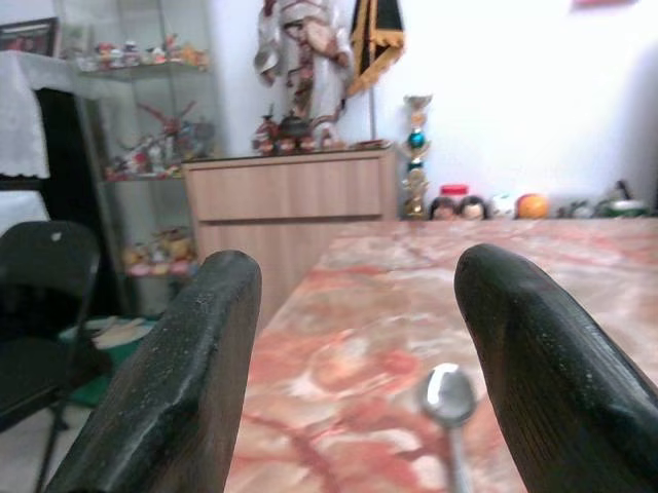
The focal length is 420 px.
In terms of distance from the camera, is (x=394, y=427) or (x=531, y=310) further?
(x=394, y=427)

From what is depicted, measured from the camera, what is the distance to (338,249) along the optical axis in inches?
32.08

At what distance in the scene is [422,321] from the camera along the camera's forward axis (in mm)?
489

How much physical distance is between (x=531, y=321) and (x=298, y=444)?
0.28 meters

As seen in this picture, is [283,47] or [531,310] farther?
[283,47]

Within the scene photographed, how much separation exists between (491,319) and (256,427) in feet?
0.96

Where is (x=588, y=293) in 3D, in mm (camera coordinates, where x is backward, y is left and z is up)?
(-540, -333, -58)

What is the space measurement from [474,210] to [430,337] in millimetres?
1164

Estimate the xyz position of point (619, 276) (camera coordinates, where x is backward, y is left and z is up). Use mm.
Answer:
(-588, -407, -40)

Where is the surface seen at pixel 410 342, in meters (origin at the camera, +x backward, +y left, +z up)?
(-0.444, -0.083, -0.101)

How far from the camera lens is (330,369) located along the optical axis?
1.324 ft

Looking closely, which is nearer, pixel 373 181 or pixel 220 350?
pixel 220 350

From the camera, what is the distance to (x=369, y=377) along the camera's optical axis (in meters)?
0.39

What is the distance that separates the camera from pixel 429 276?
2.092ft

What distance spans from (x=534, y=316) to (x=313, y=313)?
470 millimetres

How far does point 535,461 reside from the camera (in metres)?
0.07

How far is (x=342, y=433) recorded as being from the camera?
31.7 cm

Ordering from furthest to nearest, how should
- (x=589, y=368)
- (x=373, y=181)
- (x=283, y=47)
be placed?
(x=283, y=47), (x=373, y=181), (x=589, y=368)

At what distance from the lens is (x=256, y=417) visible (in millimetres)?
342

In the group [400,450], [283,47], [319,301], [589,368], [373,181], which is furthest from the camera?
[283,47]

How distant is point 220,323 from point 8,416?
1070 mm

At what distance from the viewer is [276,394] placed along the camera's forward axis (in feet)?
1.22

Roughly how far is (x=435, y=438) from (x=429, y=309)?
22.9 cm
